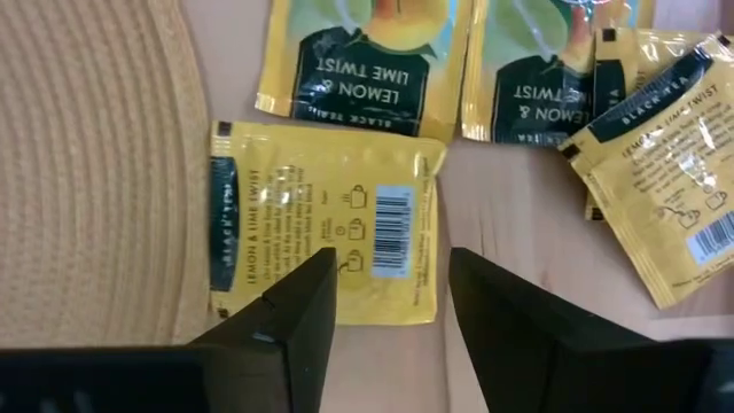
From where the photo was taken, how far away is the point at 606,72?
123 millimetres

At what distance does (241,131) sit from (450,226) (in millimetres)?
75

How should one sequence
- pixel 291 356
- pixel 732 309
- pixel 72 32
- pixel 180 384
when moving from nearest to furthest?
pixel 180 384
pixel 291 356
pixel 72 32
pixel 732 309

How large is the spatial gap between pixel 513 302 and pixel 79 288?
12.8 centimetres

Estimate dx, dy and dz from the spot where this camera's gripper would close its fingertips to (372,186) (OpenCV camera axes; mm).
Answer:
(-8, -24, 10)

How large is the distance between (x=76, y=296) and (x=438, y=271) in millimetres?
117

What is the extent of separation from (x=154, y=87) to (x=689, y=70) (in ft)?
0.567

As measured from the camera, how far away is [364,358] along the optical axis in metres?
0.126

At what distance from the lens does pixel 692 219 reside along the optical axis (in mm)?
124

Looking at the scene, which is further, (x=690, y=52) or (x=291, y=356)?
(x=690, y=52)

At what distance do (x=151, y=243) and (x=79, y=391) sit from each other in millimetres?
94

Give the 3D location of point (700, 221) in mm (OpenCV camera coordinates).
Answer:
(113, 6, 125)

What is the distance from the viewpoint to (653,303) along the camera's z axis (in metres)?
0.134

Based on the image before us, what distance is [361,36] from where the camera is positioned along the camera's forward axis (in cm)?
11.9

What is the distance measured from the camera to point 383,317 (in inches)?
4.68

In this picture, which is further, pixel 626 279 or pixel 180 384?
pixel 626 279

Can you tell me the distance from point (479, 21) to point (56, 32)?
0.133 metres

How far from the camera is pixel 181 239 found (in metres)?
0.119

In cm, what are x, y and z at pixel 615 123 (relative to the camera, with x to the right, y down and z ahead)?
(8.2, -2.6, 12.1)

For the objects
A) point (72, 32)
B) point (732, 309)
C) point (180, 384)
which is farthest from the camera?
point (732, 309)

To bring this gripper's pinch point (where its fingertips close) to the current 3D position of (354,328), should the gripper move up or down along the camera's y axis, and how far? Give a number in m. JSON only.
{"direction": "down", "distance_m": 0.023}

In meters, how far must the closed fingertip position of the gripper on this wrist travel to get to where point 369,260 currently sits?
0.013

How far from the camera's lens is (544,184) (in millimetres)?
127

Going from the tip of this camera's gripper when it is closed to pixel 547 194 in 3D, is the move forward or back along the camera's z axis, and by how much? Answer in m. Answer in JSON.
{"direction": "forward", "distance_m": 0.019}

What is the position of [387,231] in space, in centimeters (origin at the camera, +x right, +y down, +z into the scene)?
(0.7, 0.9, 11.8)

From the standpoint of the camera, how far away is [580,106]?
0.125 metres

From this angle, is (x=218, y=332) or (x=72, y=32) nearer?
(x=218, y=332)
